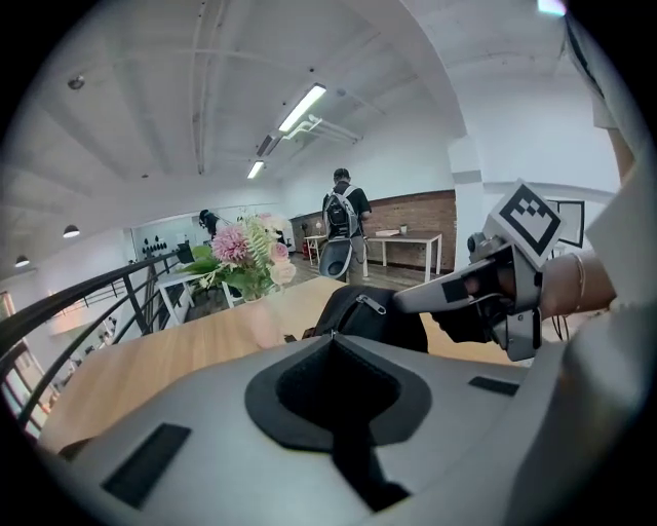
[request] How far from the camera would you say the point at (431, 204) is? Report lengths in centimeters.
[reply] It's 222.9 centimeters away.
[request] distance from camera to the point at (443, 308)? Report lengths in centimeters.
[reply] I'd estimate 11.9 centimeters.
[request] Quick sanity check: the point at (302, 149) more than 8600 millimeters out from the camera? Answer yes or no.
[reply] no
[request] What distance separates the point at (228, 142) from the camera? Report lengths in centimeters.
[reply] Roughly 292.8 centimeters.
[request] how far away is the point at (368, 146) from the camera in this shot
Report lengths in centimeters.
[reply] 267.9 centimeters.
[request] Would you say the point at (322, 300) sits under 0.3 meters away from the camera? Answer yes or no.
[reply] no
